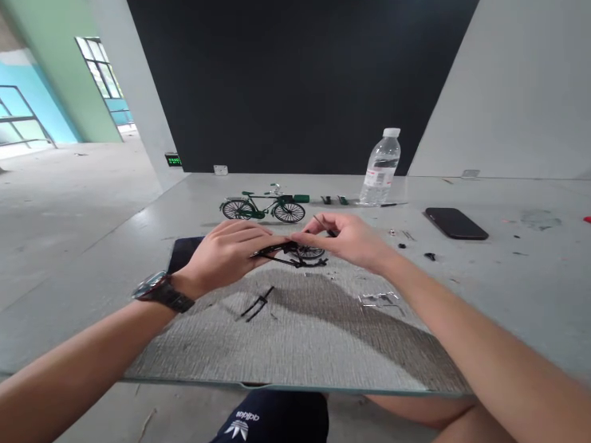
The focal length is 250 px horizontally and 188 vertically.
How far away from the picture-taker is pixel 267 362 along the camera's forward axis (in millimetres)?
247

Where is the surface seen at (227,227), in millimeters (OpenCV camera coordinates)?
(-85, 10, 302)

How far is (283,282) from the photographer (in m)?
0.368

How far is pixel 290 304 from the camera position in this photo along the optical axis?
327 millimetres

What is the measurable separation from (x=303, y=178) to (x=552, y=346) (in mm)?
708

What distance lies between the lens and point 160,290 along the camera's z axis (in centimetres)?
25.6

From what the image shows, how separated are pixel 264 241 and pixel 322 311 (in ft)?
0.490

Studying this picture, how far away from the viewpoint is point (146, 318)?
0.234 m

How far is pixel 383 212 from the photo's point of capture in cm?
62.4

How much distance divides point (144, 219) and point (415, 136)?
86.6 centimetres

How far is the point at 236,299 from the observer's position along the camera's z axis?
33.2 centimetres

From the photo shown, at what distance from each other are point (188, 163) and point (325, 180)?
0.487 metres

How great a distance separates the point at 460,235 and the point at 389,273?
33.1cm

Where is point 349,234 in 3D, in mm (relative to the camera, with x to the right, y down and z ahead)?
(66, 22, 308)

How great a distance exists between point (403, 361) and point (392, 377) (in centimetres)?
2.8

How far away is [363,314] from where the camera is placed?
31.5 centimetres

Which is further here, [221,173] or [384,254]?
[221,173]

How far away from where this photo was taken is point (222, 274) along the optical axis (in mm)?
275

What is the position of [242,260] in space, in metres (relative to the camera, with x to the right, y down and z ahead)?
(-0.061, 0.059, 0.273)
